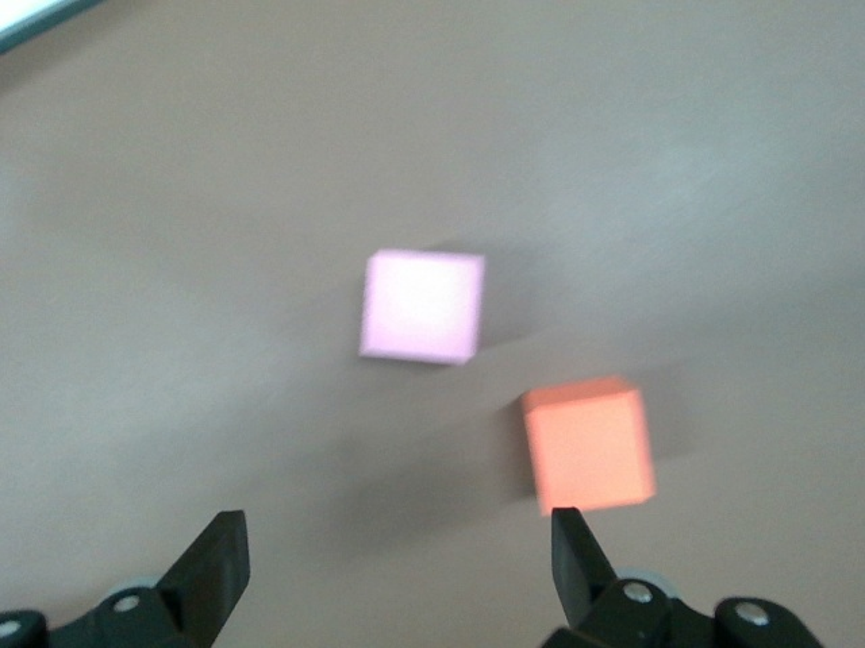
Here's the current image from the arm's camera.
The approach-axis offset between the TCP and the purple block near 422,297 is 0.146 m.
The horizontal and vertical correction to target the purple block near 422,297 is 0.005 m to the right and 0.060 m up.
Measured from the fingertips, the orange block near 587,425 is 0.164 m away.
